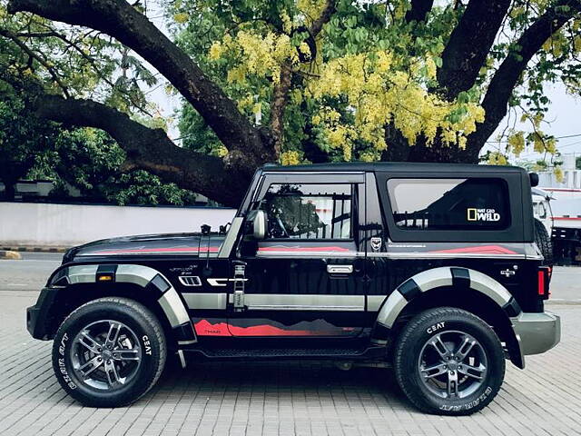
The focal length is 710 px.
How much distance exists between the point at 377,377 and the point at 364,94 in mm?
3304

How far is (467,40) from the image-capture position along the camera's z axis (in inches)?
383

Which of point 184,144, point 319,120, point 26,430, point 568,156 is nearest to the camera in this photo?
point 26,430

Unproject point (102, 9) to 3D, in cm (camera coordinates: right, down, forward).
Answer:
(-223, -246, 836)

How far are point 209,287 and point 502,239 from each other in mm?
2524

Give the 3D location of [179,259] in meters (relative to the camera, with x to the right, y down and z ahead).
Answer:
(-0.95, 0.35, 6.01)

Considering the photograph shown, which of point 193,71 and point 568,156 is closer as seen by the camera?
point 193,71

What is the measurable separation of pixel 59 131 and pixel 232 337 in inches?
723

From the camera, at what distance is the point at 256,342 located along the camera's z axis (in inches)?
235

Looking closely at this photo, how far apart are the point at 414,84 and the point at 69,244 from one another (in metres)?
21.9

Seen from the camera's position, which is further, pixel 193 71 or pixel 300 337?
pixel 193 71

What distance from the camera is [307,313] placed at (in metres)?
5.95

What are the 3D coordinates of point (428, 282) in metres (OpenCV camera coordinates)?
(1.15, 0.53, 5.90)

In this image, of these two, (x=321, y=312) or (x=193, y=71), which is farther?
(x=193, y=71)

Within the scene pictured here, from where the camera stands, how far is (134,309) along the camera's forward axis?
593 cm

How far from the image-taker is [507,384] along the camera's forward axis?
7.15 metres

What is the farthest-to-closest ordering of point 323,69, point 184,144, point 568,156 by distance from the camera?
point 568,156 → point 184,144 → point 323,69

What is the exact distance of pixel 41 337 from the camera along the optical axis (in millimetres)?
6133

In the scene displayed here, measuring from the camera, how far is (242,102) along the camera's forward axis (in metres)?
10.7

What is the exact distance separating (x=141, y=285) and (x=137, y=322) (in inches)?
11.9

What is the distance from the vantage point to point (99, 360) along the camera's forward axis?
5.91 m

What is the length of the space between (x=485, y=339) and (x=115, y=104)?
10979mm

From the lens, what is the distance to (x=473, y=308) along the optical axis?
6230mm
